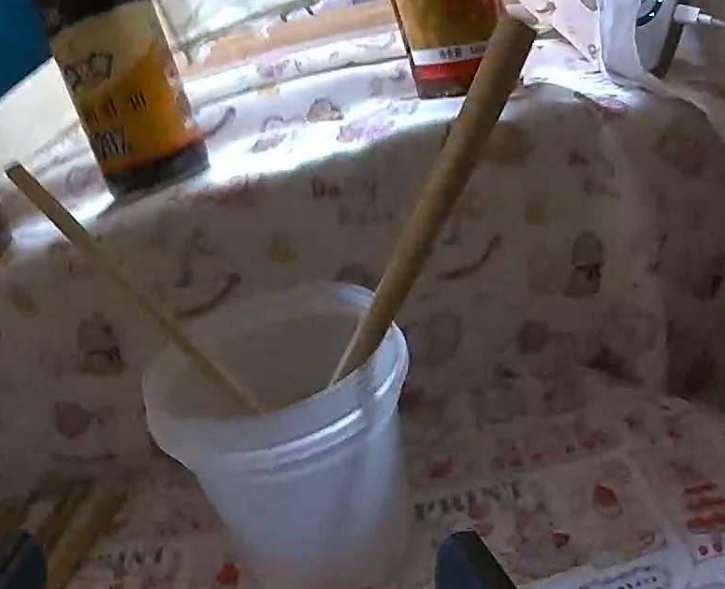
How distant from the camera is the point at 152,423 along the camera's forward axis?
0.184 metres

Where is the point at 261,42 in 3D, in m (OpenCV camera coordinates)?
(-0.063, -0.181, 0.377)

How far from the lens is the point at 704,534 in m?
0.201

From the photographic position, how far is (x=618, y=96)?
271mm

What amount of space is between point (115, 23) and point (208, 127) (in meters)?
0.105

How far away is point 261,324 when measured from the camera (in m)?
0.239

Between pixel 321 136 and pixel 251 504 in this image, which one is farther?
pixel 321 136

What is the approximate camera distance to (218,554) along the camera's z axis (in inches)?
9.64

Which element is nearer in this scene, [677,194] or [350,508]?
[350,508]

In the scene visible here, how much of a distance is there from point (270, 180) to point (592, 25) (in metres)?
0.235

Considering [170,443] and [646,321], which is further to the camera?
[646,321]

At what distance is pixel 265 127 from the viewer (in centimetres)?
33.6

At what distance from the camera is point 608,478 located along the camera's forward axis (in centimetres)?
24.2

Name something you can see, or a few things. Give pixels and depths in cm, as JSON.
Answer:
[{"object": "white cup", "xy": [297, 461], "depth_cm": 17.1}]

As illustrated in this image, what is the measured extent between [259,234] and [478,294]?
4.57 inches

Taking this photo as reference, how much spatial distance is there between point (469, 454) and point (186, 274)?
0.165 m

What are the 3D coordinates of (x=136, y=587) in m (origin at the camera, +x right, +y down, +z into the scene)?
(-0.104, 0.139, 0.231)

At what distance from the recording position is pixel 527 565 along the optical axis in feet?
0.689
